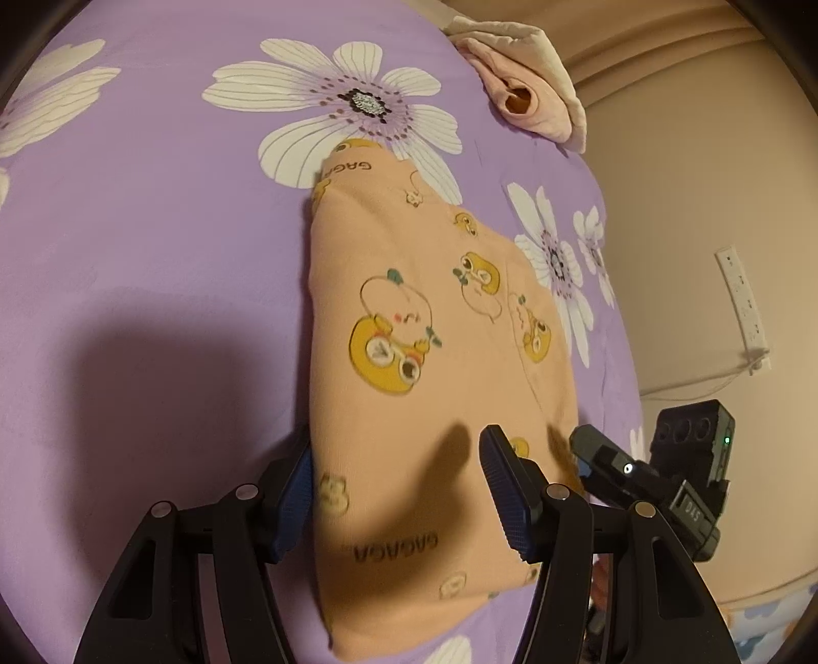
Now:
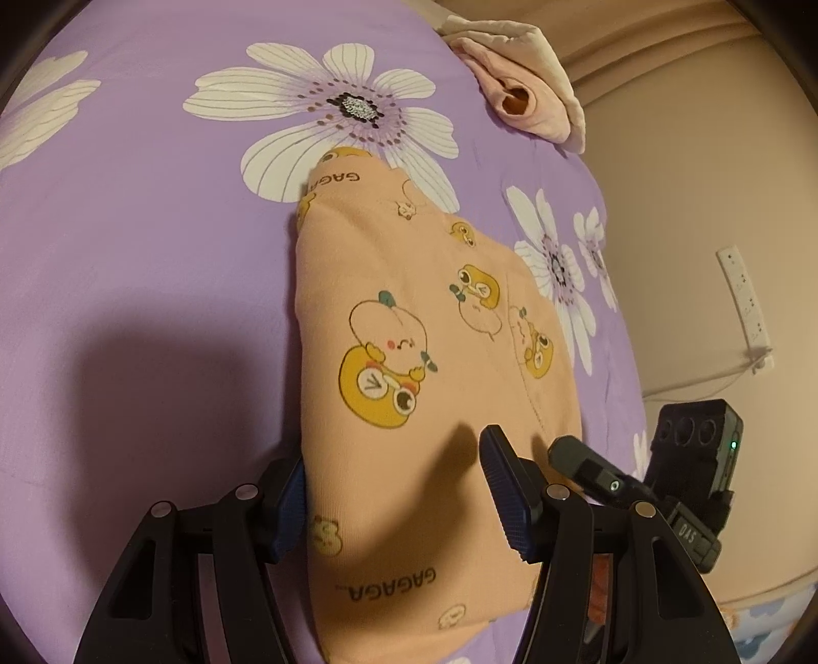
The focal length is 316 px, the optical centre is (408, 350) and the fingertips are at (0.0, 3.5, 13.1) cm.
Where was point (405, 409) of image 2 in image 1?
[409, 378]
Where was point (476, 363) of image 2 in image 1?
[476, 342]
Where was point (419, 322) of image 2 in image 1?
[425, 299]
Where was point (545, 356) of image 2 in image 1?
[543, 341]
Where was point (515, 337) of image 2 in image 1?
[514, 322]
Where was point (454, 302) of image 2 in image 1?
[457, 285]
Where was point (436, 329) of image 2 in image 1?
[440, 308]
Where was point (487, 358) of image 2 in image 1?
[488, 339]
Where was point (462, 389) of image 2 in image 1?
[464, 365]
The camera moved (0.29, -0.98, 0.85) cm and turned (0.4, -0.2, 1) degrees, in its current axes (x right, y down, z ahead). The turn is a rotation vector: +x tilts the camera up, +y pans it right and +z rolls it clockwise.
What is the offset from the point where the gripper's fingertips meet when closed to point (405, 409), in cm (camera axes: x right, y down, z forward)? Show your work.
In image 1: (409, 378)
Lens distortion: small
Without the rotation = (409, 378) rotated by (-0.4, 0.2, -1) degrees = (411, 380)
Parallax in y = 380 − 409 = -29 px
Pixels from centre = 380 − 350 = 30 px
Depth = (focal length × move down − pixels from centre × move ahead) / parallax = (316 × (-0.98) − 30 × 0.85) / (-29) = (-309.68 − 25.5) / (-29) = -335.18 / (-29) = 11.6 cm
Right of the camera = (x − centre x) × depth / focal length = (405 − 408) × 11.6 / 316 = -0.1 cm
Down from the camera = (y − centre y) × depth / focal length = (409 − 350) × 11.6 / 316 = 2.2 cm
Offset = (right, down, depth) − fingertips = (-0.1, 2.2, 11.6) − (0.0, 3.5, 13.1) = (-0.1, -1.3, -1.5) cm
Between the fingers? maybe
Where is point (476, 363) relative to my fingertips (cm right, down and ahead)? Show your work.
In image 1: (476, 342)
Lens distortion: small
Without the rotation = (476, 342) rotated by (-0.4, 0.2, -1) degrees = (477, 343)
Parallax in y = 343 − 363 = -20 px
Pixels from centre = 343 − 350 = -7 px
Depth = (focal length × move down − pixels from centre × move ahead) / parallax = (316 × (-0.98) − (-7) × 0.85) / (-20) = (-309.68 − (-5.95)) / (-20) = -303.73 / (-20) = 15.2 cm
Right of the camera = (x − centre x) × depth / focal length = (476 − 408) × 15.2 / 316 = 3.3 cm
Down from the camera = (y − centre y) × depth / focal length = (363 − 350) × 15.2 / 316 = 0.6 cm
Offset = (right, down, depth) − fingertips = (3.3, 0.6, 15.2) − (0.0, 3.5, 13.1) = (3.3, -2.9, 2.1) cm
Between the fingers? no
